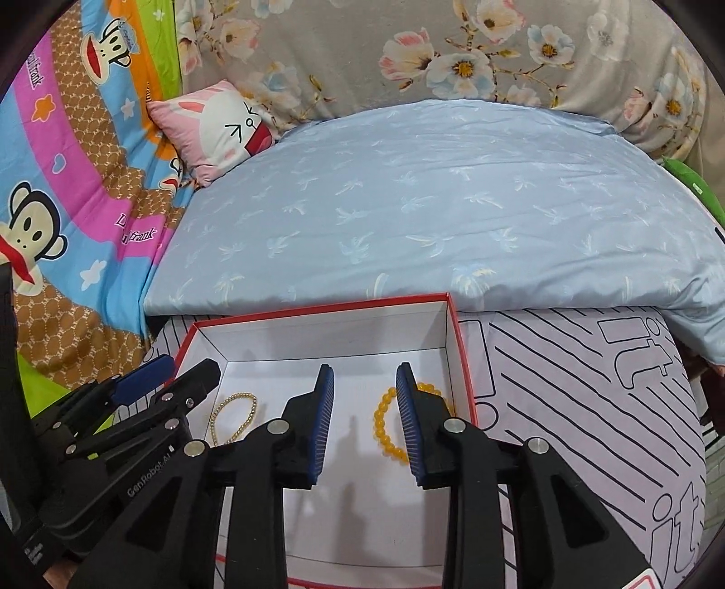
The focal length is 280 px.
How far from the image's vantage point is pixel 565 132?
535 millimetres

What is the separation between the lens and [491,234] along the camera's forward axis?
0.273 m

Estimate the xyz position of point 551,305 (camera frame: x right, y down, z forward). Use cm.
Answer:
(17.5, 0.0, 22.0)

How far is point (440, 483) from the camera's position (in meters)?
0.064

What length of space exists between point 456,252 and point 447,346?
9.8cm

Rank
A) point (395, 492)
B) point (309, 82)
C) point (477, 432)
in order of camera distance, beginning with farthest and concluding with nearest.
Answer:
point (309, 82), point (395, 492), point (477, 432)

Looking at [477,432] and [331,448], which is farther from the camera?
[331,448]

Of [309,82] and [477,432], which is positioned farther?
[309,82]

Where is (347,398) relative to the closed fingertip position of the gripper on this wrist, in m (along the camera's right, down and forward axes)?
(-0.014, 0.040, 0.092)

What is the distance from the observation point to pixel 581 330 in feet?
0.678

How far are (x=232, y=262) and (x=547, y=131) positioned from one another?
82.1cm

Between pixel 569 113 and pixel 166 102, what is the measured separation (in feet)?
4.145

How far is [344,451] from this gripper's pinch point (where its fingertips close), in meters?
0.097

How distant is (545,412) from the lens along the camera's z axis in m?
0.171

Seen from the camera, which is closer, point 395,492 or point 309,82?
point 395,492

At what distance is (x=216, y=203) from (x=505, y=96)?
0.925 metres

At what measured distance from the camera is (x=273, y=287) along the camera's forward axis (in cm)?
28.4

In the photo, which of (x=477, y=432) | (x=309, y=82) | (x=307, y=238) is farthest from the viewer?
(x=309, y=82)

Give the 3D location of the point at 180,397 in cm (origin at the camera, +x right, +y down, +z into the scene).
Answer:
(-9.1, 4.6, 11.2)

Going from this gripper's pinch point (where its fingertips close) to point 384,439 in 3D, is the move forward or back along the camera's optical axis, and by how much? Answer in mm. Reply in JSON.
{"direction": "forward", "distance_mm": 62}

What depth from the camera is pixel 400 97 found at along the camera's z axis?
73.6 centimetres

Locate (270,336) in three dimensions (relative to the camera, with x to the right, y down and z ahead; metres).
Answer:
(-0.080, 0.027, 0.233)

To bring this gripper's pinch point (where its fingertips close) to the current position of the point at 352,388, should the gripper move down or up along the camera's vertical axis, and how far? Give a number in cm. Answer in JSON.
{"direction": "down", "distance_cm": 3.3}

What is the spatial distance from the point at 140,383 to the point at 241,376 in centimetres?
12.3

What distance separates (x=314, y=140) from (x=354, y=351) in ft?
2.305

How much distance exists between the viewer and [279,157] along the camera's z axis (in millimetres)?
648

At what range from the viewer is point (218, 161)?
2.151 feet
